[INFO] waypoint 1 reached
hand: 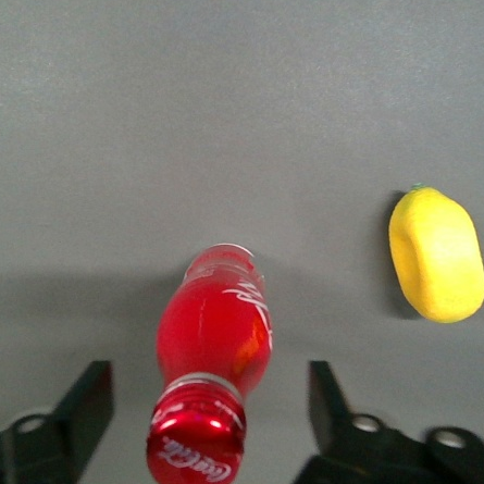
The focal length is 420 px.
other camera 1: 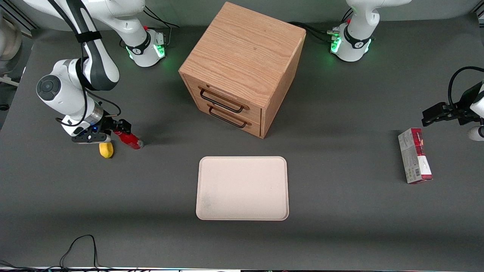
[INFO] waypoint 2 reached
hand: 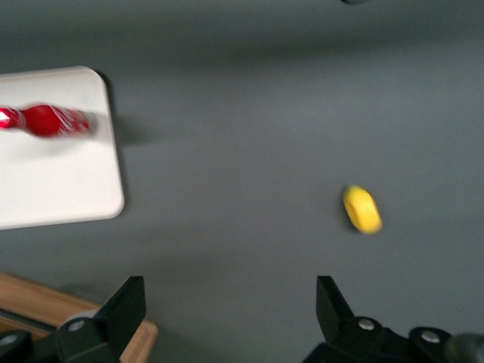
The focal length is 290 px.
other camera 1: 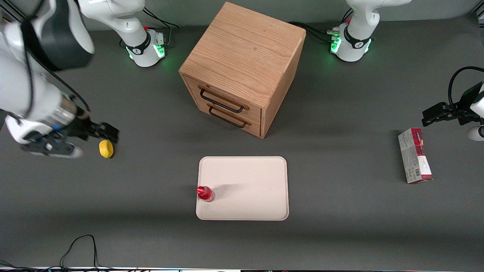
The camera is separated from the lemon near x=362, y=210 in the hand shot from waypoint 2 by 48.9 cm.
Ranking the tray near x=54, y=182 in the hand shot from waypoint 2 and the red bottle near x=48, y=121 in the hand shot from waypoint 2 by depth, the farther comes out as the tray.
